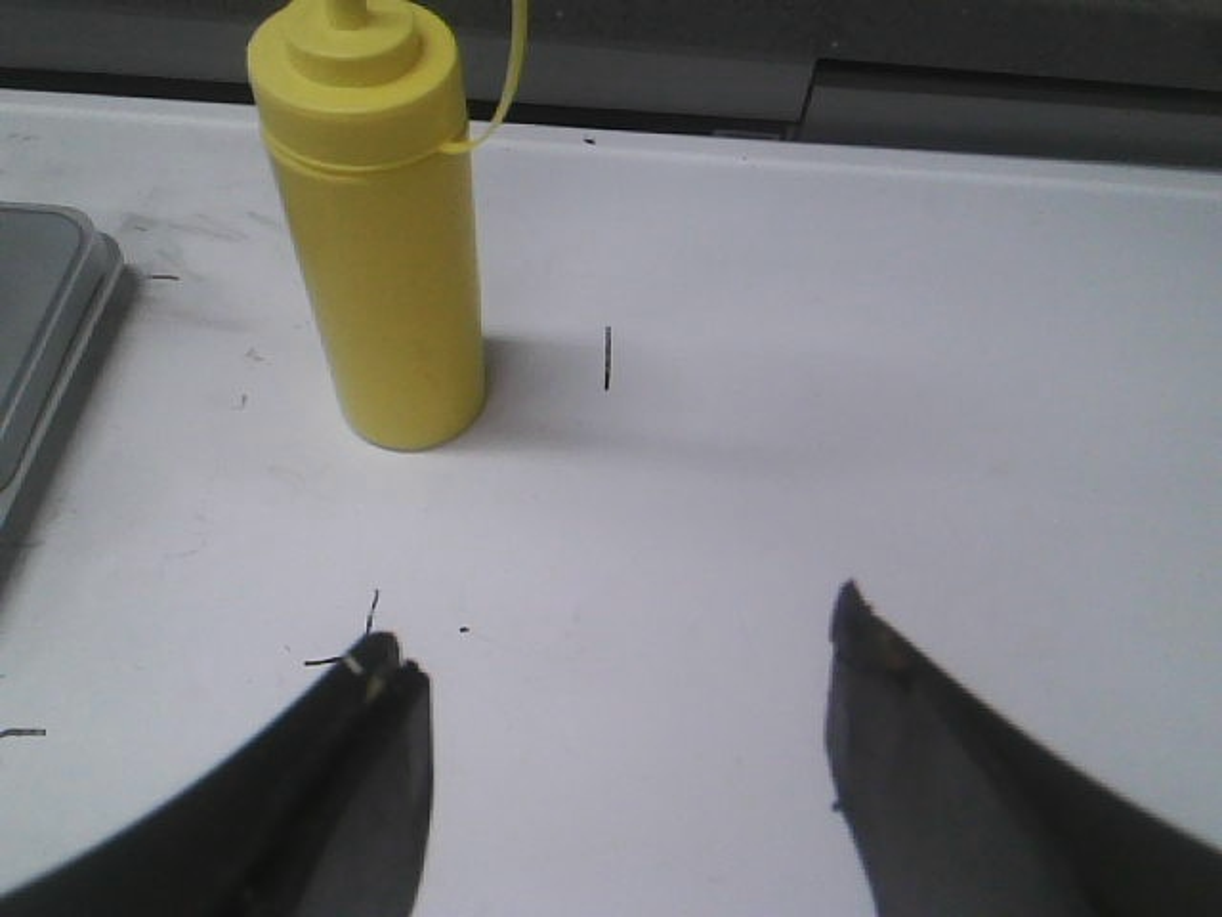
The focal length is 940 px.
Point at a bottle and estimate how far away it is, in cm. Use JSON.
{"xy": [354, 77], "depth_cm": 26.1}
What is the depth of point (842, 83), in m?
0.51
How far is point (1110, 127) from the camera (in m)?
0.52
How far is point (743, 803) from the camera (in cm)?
31.6
